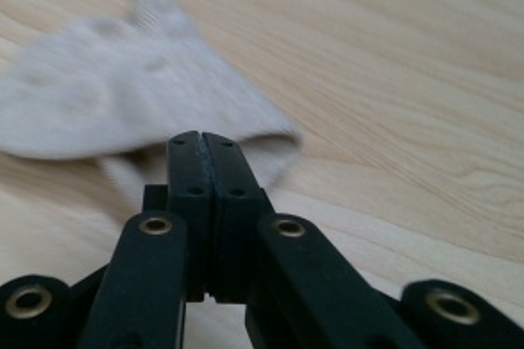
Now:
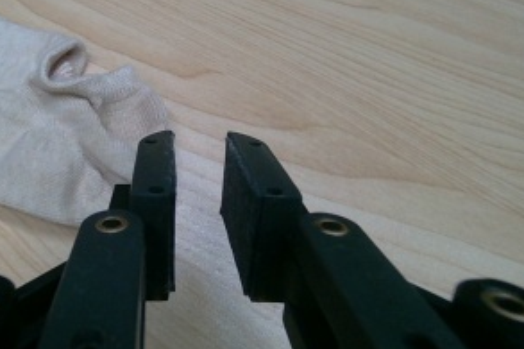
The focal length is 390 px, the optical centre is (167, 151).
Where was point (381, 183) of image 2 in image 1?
[299, 161]
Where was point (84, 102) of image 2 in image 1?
moved
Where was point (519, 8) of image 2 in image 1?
out of view
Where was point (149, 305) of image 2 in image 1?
hidden
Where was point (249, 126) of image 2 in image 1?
hidden
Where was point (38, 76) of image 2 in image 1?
moved
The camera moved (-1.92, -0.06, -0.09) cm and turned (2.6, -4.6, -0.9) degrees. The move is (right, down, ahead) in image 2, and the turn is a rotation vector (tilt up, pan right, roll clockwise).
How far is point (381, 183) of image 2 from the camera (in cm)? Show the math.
In image 1: (299, 161)
Lens distortion: small
With the camera's turn undone = (299, 161) rotated by (-2.6, 4.6, 0.9) degrees = (335, 182)
Shift in x = 335 − 381 = -46 px
Pixels from centre = 335 − 167 = 168 px
Depth = (focal length × move right − pixels from centre × move ahead) / shift = (390 × (-1.92) − 168 × (-0.09)) / (-46) = (-748.8 − (-15.12)) / (-46) = -733.68 / (-46) = 15.9 cm
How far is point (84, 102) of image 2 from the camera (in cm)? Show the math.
In image 1: it moved, so can't triangulate
Estimated depth ≈ 15.8 cm
